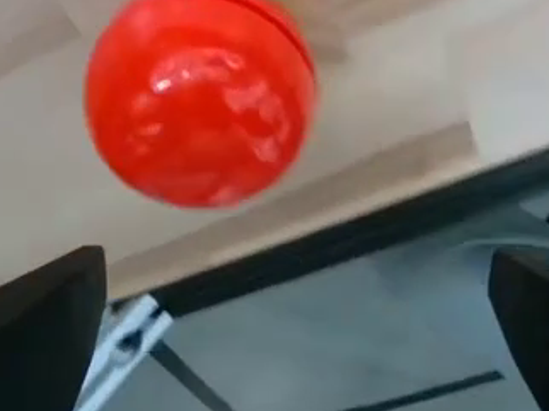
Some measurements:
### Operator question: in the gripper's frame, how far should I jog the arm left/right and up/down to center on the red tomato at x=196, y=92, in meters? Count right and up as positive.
(-0.022, 0.031)

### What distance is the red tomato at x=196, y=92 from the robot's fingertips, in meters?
0.044

